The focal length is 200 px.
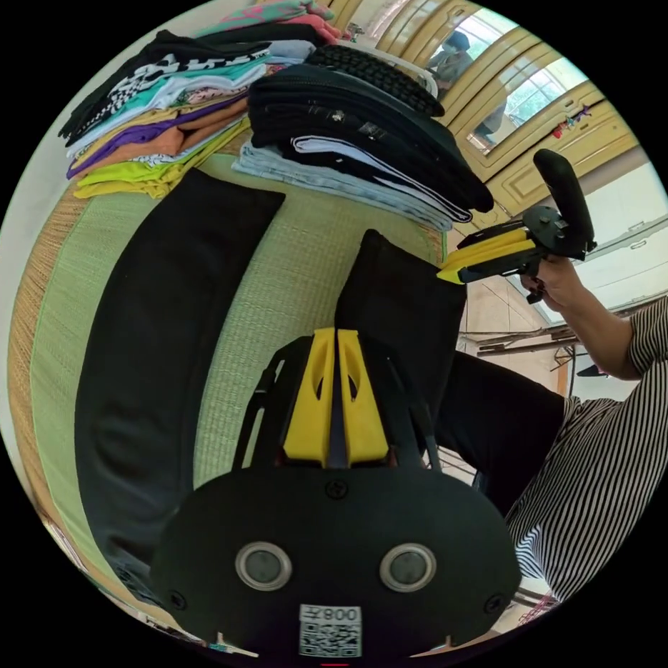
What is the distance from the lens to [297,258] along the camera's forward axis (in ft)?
1.003

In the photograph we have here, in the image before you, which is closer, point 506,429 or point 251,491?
point 251,491

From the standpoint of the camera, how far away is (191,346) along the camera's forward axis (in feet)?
0.810

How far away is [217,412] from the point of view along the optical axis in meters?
0.243

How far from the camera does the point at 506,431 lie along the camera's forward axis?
0.915ft

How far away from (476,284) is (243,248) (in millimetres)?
1832

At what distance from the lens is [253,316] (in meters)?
0.277

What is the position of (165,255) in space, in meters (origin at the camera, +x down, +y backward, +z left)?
(-0.132, -0.250, 0.282)

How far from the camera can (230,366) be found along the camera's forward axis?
25.9 cm

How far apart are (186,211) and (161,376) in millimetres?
288

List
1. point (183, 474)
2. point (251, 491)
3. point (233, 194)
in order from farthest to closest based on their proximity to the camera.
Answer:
point (233, 194) → point (183, 474) → point (251, 491)

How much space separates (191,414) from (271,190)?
403 mm

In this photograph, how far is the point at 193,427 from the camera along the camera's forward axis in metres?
0.228

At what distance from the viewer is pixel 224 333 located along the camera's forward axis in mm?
263

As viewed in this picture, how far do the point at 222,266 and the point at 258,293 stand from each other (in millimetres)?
77

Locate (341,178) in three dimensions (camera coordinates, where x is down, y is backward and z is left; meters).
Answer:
(-0.292, -0.313, -0.014)

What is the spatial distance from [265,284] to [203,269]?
106 mm

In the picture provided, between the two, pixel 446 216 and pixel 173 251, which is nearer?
pixel 173 251

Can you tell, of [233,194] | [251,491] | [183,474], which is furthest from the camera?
[233,194]

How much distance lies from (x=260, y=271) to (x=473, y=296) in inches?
68.03

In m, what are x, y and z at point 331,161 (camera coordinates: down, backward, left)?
(-0.302, -0.277, 0.005)

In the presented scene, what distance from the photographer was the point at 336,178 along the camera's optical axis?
31.3cm

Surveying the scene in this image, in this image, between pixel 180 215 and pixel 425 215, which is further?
pixel 425 215
